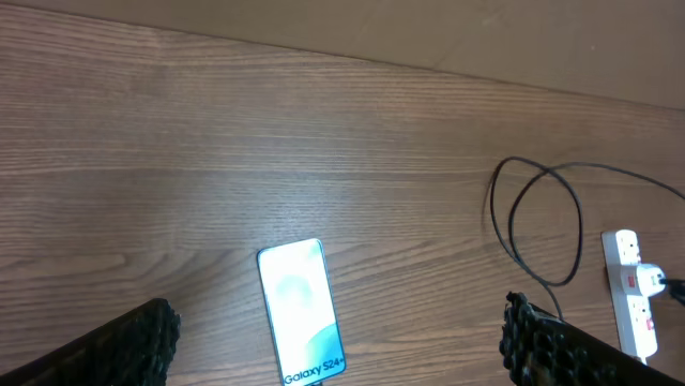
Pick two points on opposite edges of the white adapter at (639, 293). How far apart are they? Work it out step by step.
Physical span ≈ 20.6 cm
Edges: (628, 230), (650, 355)
Apparent span = √((650 − 628)² + (355 − 230)²) = 127 px
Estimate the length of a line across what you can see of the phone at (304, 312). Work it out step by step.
Physical span ≈ 7.3 cm
Edges: (270, 320), (333, 307)
Apparent span = √((333 − 270)² + (320 − 307)²) = 64 px
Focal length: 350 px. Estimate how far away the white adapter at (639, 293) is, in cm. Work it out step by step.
Depth = focal length × physical span ÷ apparent span = 350 × 20.6 ÷ 127 = 56.8 cm
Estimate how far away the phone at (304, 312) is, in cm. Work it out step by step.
Depth = focal length × physical span ÷ apparent span = 350 × 7.3 ÷ 64 = 39.9 cm
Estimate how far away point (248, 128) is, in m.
0.418
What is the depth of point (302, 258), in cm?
40.5
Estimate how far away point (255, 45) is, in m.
0.437
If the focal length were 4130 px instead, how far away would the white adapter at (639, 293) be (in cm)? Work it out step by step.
Depth = focal length × physical span ÷ apparent span = 4130 × 20.6 ÷ 127 = 669.9 cm
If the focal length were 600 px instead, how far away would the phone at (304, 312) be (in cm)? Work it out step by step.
Depth = focal length × physical span ÷ apparent span = 600 × 7.3 ÷ 64 = 68.4 cm
